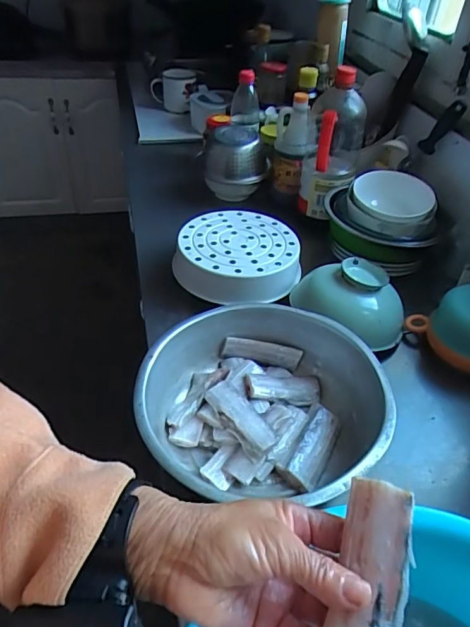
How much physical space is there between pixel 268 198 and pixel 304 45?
42.0 centimetres

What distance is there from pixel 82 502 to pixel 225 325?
385 millimetres

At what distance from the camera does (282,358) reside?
62.8 cm

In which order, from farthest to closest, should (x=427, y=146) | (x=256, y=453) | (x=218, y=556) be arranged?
(x=427, y=146) → (x=256, y=453) → (x=218, y=556)

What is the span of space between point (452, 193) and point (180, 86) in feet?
2.770

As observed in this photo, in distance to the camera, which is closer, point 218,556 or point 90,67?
point 218,556

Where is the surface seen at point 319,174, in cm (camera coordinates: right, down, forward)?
(15.8, -26.2, 87.4)

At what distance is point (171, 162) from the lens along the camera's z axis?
1104 mm

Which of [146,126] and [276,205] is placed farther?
[146,126]

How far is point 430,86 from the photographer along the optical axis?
34.00 inches

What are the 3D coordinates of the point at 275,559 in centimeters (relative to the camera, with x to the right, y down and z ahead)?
(2.1, 12.8, 24.1)

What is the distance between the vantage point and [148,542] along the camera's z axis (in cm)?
24.9

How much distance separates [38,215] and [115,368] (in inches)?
31.02

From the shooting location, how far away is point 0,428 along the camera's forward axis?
264mm

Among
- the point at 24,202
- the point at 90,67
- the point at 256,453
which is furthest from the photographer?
the point at 24,202

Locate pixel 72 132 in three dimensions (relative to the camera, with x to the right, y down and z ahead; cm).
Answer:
(-67.1, -74.7, 192.0)

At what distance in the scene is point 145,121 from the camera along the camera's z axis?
1384mm

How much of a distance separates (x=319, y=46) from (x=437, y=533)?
102.5cm

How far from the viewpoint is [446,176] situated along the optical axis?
33.34 inches

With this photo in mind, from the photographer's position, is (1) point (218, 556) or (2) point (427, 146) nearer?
(1) point (218, 556)

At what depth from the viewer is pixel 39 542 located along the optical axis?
24.4 centimetres

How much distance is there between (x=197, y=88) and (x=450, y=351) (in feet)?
3.438

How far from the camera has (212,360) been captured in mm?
629
